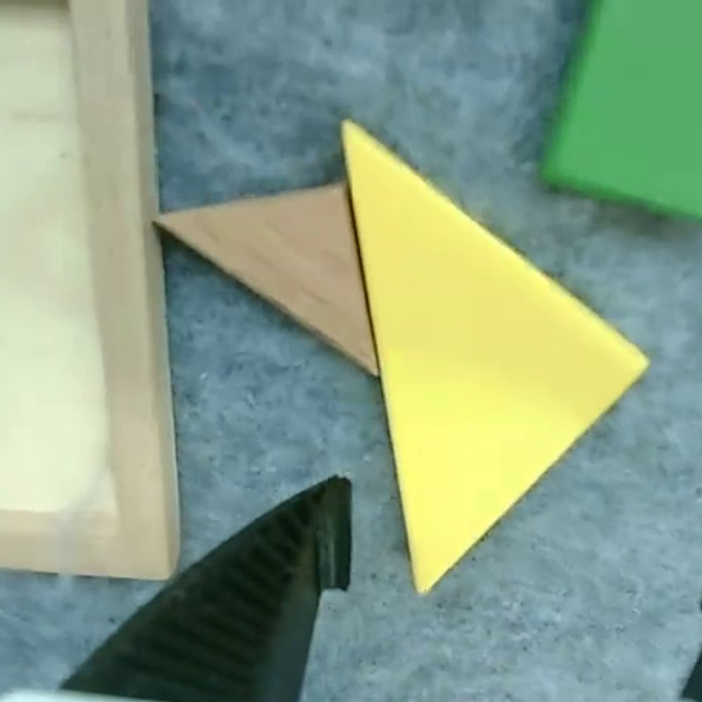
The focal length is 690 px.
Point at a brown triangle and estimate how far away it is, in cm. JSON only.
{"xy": [285, 261], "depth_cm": 12.2}
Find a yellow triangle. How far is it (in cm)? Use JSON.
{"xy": [477, 370], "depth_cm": 13.1}
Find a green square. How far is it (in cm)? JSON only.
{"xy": [678, 100], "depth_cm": 11.0}
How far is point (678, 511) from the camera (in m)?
0.148
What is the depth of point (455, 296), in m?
0.126
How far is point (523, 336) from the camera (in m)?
0.128
